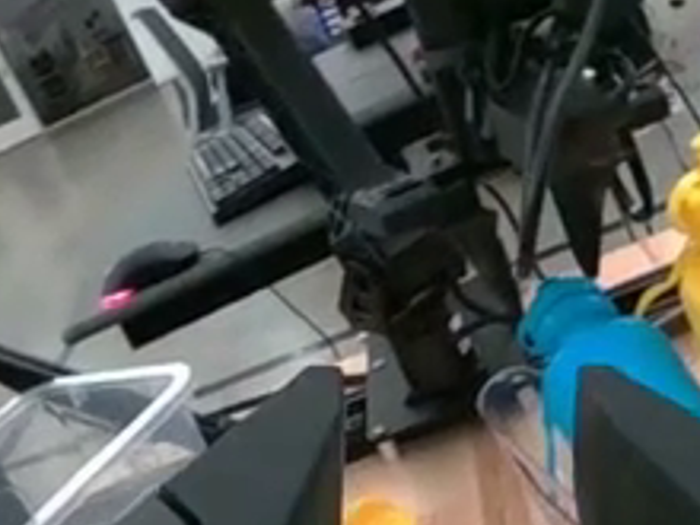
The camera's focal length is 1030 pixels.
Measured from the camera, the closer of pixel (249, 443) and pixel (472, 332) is pixel (249, 443).
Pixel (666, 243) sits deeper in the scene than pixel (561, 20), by 386 millimetres.
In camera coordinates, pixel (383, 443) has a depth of 768 millimetres.
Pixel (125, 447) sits 594 millimetres from the camera.
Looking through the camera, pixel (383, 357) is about 848 millimetres away.
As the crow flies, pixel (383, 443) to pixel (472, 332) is 106 millimetres.
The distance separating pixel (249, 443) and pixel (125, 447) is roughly 531 millimetres.
